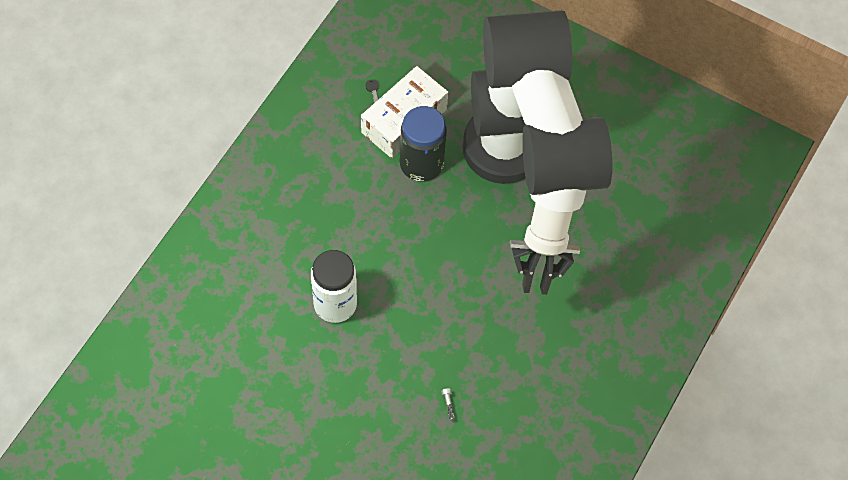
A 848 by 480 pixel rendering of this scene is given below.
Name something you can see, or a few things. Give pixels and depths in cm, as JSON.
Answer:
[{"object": "jar", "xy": [422, 143], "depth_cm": 226.7}]

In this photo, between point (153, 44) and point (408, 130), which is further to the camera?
point (153, 44)

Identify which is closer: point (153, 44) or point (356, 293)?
point (356, 293)

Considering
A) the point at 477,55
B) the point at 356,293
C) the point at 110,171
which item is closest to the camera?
the point at 356,293

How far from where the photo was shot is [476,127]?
7.498 feet

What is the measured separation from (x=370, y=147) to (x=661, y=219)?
48.7 centimetres

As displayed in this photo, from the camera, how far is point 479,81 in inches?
87.73

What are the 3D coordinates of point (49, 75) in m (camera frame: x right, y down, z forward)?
(-0.879, -0.386, 3.444)

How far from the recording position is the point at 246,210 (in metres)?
2.350

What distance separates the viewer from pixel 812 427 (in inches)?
123.16

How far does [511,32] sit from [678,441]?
4.477 feet

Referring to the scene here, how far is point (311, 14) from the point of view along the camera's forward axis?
11.610 feet

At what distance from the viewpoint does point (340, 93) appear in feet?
8.032

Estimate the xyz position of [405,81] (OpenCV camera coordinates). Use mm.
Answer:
(-30, -258, 2394)

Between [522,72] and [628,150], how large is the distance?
1.453 ft

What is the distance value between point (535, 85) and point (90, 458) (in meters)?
0.851

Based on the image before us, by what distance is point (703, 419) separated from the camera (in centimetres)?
312.9

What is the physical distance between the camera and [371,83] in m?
2.454
